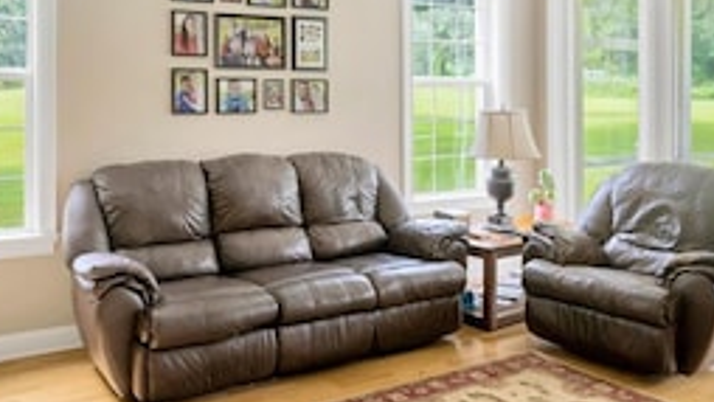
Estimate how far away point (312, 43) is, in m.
4.691
